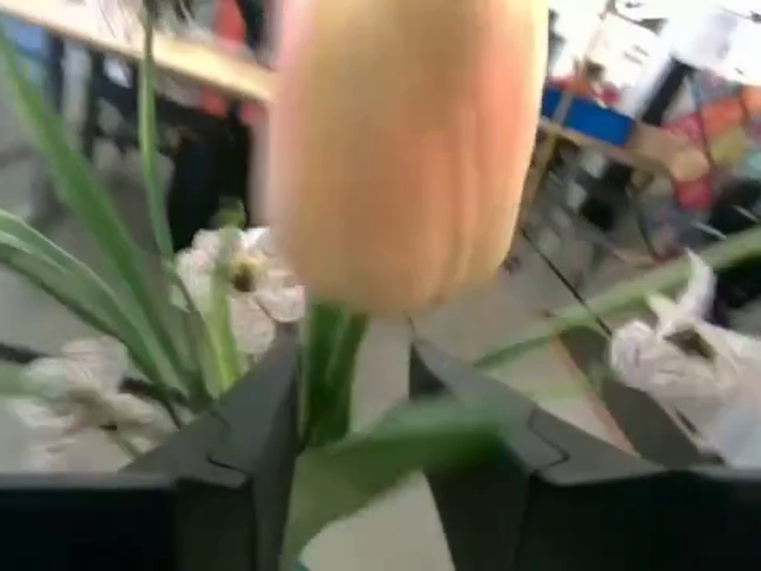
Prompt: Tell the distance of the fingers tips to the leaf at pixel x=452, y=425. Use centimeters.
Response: Approx. 3.3 centimeters.

